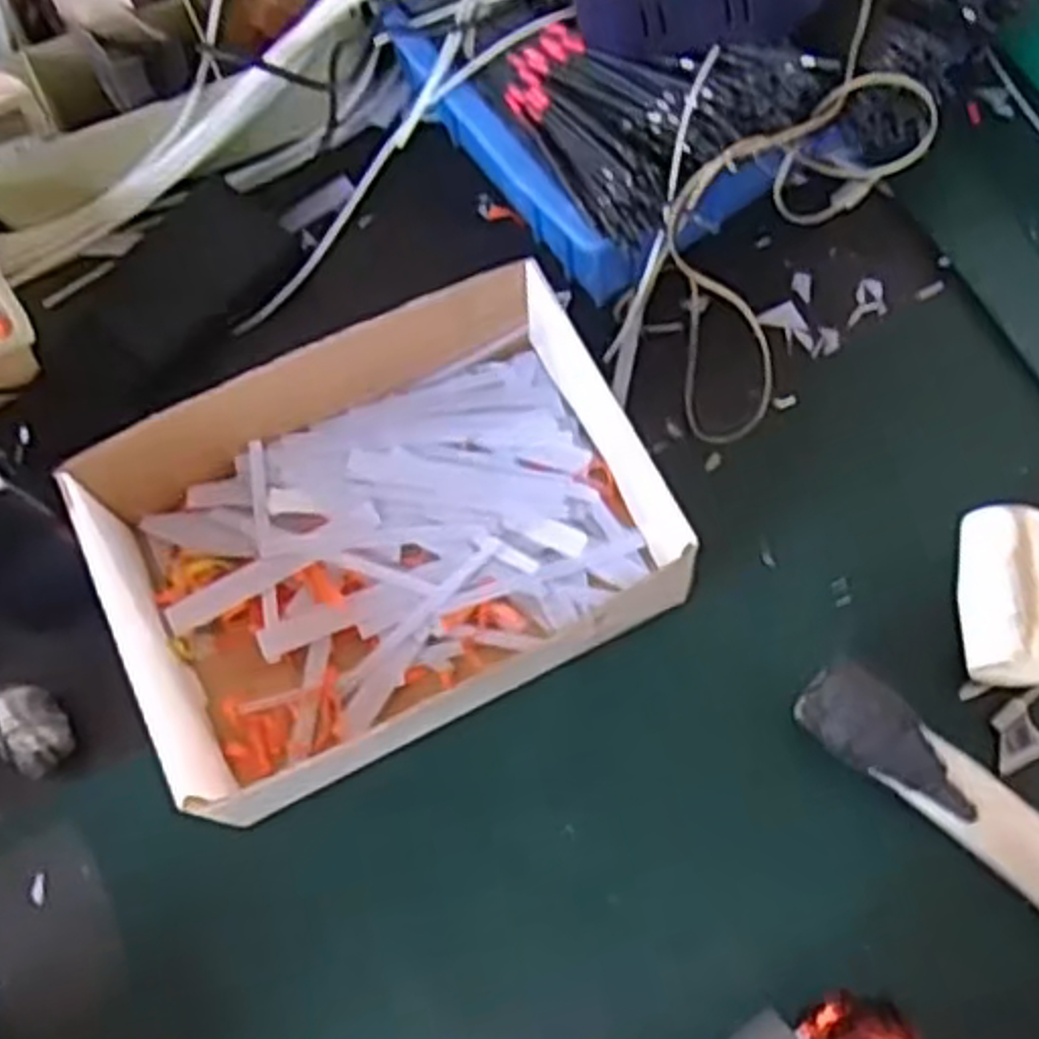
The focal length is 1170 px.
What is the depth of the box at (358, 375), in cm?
55.4
